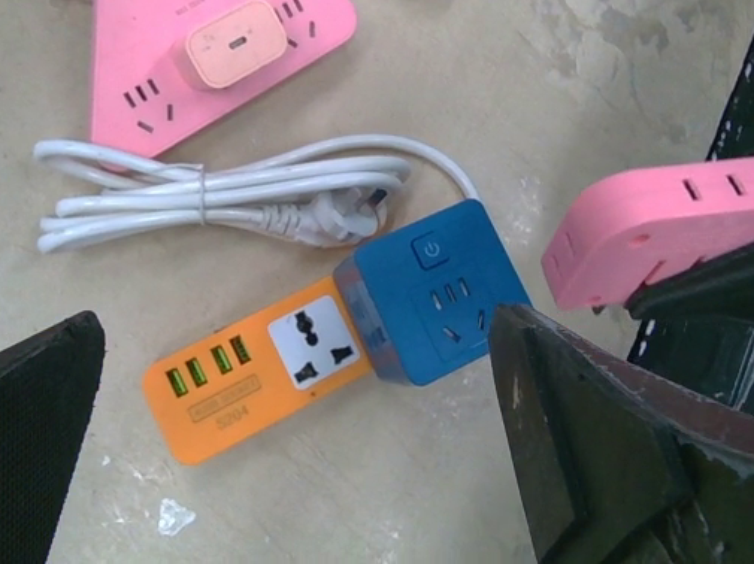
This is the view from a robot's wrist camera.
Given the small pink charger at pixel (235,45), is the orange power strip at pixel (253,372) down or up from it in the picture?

Down.

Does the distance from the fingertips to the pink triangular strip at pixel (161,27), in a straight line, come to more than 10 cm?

Yes.

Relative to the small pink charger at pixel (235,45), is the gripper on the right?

Yes.

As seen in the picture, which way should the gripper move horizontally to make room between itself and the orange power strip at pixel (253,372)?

Right.

